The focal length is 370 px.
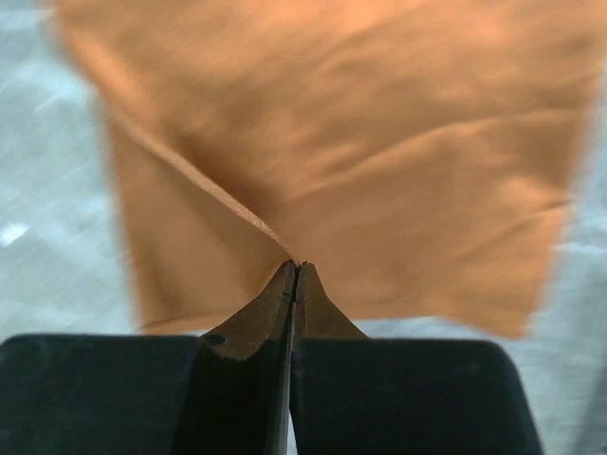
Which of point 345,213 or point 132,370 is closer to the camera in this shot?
point 132,370

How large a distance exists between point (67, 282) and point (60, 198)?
1.91 inches

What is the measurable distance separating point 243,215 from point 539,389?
0.27 metres

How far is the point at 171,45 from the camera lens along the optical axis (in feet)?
0.51

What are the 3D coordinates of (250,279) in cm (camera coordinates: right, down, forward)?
(-3.3, 3.0, 20.7)

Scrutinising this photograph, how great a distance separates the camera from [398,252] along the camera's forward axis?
0.701 feet

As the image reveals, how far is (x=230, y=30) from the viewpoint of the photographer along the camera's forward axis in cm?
15.7

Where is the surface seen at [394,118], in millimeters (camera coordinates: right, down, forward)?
(41, -52, 182)

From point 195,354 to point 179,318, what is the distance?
7.53 inches

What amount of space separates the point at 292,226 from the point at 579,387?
0.27 m

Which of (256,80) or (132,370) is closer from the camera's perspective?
(132,370)

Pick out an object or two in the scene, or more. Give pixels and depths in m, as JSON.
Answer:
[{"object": "cloth", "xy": [379, 142], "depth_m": 0.186}]

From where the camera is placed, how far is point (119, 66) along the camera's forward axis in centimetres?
15.6

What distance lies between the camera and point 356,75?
0.560ft

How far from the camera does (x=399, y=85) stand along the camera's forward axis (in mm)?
175

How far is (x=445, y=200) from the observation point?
20.5cm

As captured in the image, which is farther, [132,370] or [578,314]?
[578,314]

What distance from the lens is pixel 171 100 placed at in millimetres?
166
